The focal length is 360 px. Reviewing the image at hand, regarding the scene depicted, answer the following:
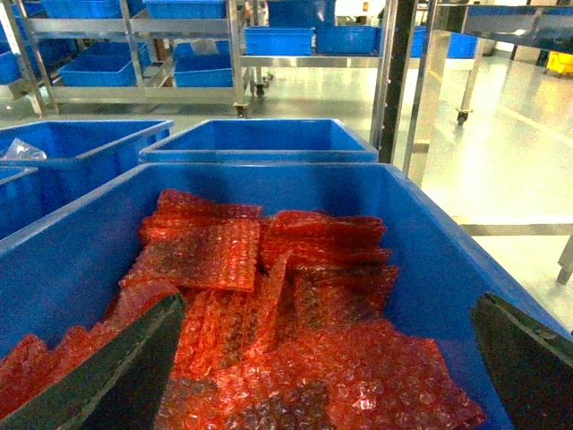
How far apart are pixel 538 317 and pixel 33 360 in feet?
1.015

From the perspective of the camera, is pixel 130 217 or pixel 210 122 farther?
pixel 210 122

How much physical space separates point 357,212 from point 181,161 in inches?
10.37

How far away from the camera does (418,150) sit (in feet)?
2.552

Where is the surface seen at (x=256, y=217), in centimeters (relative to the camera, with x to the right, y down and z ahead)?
(-4.8, -0.5, 47.1)

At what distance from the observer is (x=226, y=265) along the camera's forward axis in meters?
0.370

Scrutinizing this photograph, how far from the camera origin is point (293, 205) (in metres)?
0.517

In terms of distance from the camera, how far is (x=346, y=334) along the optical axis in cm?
26.4

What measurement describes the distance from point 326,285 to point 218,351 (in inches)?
5.95

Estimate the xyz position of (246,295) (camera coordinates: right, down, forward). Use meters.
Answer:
(-0.046, 0.073, 0.355)

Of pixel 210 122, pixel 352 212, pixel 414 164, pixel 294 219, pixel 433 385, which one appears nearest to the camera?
pixel 433 385

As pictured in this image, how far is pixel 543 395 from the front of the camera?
76 mm

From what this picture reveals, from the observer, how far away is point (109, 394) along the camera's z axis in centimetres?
6.5

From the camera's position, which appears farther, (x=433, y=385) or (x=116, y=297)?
(x=116, y=297)

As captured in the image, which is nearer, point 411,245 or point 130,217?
point 411,245

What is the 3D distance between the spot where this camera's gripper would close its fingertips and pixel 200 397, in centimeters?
17.2

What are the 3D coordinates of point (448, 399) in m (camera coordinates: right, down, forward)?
(0.091, 0.105, 0.208)

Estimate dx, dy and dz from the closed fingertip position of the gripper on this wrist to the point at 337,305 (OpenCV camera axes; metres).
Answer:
(0.035, 0.062, 0.260)

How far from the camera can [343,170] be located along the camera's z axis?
1.634 feet

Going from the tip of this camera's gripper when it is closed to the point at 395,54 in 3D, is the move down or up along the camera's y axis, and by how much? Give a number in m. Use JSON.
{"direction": "up", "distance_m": 0.350}

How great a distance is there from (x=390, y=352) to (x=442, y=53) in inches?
25.53

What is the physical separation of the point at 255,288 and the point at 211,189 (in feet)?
0.630

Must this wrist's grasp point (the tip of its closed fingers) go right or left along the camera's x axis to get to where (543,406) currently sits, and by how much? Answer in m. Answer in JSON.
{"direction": "right", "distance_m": 0.045}

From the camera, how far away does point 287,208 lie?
0.518m

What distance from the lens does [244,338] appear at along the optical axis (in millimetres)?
301

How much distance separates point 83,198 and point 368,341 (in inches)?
11.86

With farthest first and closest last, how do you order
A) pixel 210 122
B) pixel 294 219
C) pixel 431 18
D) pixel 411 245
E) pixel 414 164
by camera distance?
1. pixel 210 122
2. pixel 414 164
3. pixel 431 18
4. pixel 294 219
5. pixel 411 245
